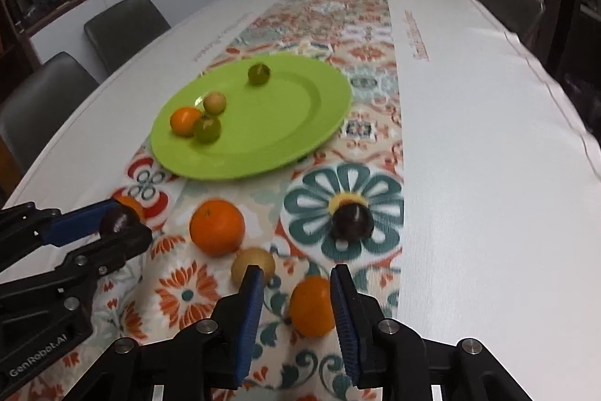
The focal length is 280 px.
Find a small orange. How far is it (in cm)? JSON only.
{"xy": [217, 223], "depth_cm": 18.3}
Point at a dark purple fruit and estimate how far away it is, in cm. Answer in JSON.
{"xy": [353, 223], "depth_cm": 18.0}
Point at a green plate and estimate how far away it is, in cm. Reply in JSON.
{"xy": [276, 121], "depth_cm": 27.9}
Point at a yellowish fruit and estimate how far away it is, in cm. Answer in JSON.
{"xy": [253, 256], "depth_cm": 17.1}
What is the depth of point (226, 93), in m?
0.328
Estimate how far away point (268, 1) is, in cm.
65.6
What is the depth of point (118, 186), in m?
0.266
